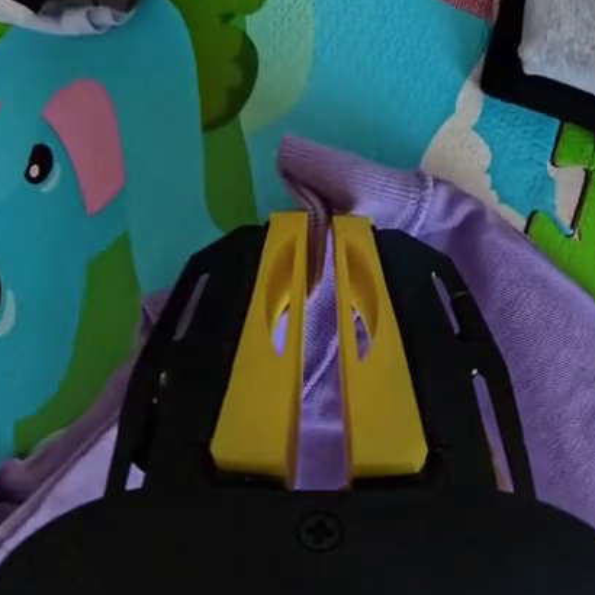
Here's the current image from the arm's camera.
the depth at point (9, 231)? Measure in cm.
Somewhere near 22.9 centimeters.
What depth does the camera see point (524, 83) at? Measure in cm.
Estimated at 17.1 centimeters.
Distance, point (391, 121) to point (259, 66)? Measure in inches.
3.2 inches
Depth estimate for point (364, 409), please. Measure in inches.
2.8 inches.
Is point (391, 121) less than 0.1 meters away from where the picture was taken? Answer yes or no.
no
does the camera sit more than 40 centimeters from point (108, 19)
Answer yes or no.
no
